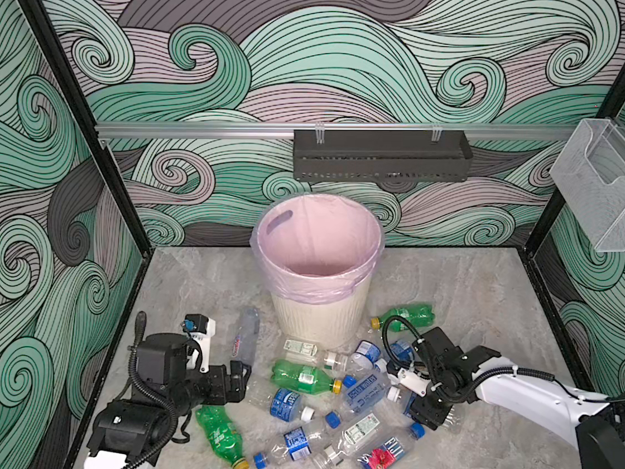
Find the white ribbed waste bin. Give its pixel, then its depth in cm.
(313, 326), 91.8 cm
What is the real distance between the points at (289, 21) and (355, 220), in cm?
42.4
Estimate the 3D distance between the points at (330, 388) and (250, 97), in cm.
68.6
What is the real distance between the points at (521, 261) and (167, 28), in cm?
108.5
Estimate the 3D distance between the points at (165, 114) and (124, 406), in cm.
72.5
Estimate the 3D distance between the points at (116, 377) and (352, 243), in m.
0.65
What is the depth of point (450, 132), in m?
0.95
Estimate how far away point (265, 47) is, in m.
0.85
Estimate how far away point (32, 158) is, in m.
0.79
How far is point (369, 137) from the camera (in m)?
0.95
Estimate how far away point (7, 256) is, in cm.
72.9
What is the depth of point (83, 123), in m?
0.94
